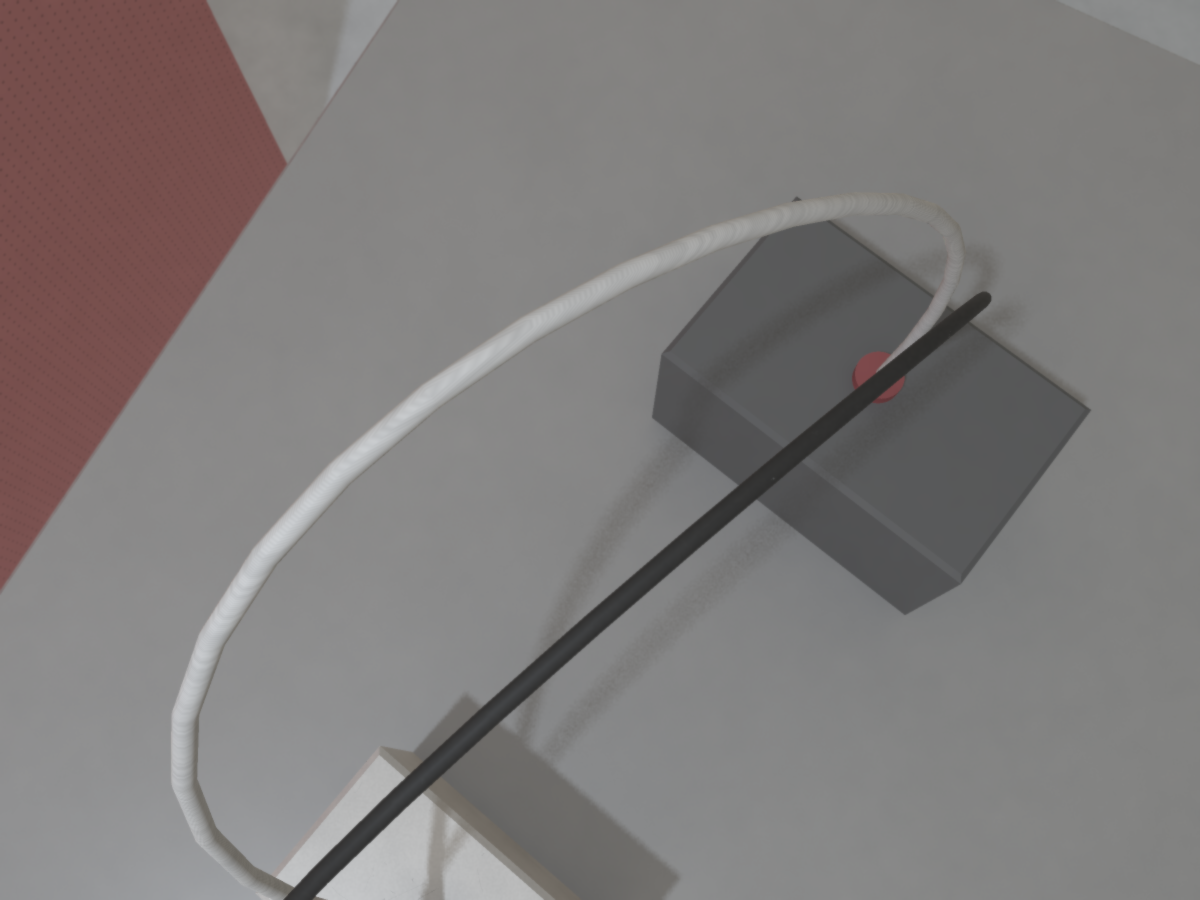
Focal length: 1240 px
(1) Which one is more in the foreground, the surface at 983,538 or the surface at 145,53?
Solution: The surface at 983,538.
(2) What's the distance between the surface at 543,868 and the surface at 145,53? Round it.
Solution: Approx. 31 inches.
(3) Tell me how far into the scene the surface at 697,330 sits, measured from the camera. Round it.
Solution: Approx. 16 inches.
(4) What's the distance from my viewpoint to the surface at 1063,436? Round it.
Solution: Approx. 16 inches.
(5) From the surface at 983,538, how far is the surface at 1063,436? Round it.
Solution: Approx. 2 inches.
